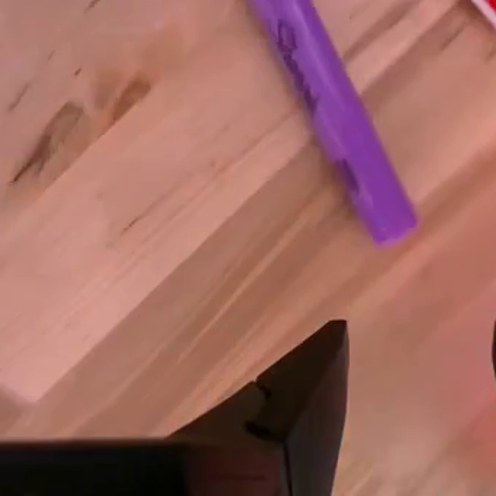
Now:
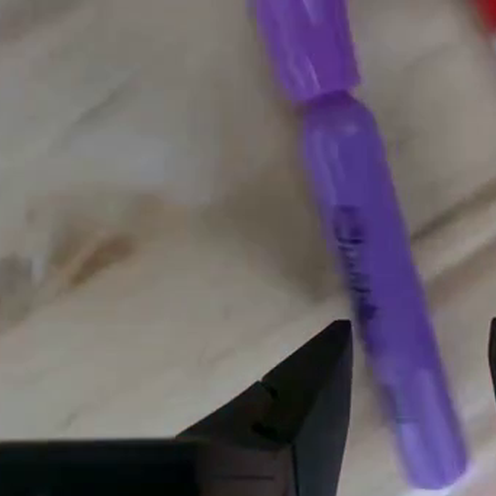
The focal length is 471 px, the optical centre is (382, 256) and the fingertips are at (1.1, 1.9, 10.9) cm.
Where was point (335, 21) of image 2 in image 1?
out of view
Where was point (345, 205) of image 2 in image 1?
[281, 19]
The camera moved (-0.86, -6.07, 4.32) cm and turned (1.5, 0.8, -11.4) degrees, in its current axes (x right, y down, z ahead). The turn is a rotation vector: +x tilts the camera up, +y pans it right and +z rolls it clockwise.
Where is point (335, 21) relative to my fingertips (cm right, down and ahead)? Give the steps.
Match in image 1: out of view, so can't triangulate
Depth by eye ≈ 9.3 cm
Right of the camera = (x − centre x) × depth / focal length = (335 − 382) × 9.3 / 471 = -0.9 cm
Down from the camera = (y − centre y) × depth / focal length = (21 − 256) × 9.3 / 471 = -4.6 cm
From the fingertips = (right, down, depth) − fingertips = (-0.9, -4.6, 9.3) − (1.1, 1.9, 10.9) = (-2.0, -6.5, -1.6) cm
Would closing now pinch that exact spot? no
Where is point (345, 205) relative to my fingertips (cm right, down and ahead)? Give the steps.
Match in image 1: (281, 19)
Lens distortion: small
Corrected for the turn = (281, 19) rotated by (-1.5, -0.8, 11.4) degrees = (323, 18)
Disparity in y = 18 − 205 = -187 px
Pixels from centre = 18 − 256 = -238 px
Depth = (focal length × move down − pixels from centre × move ahead) / disparity = (471 × (-6.07) − (-238) × 4.32) / (-187) = (-2858.97 − (-1028.16)) / (-187) = -1830.81 / (-187) = 9.8 cm
Right of the camera = (x − centre x) × depth / focal length = (345 − 382) × 9.8 / 471 = -0.8 cm
Down from the camera = (y − centre y) × depth / focal length = (205 − 256) × 9.8 / 471 = -1.1 cm
From the fingertips = (right, down, depth) − fingertips = (-0.8, -1.1, 9.8) − (1.1, 1.9, 10.9) = (-1.9, -3.0, -1.1) cm
Would closing now pinch that exact spot? no
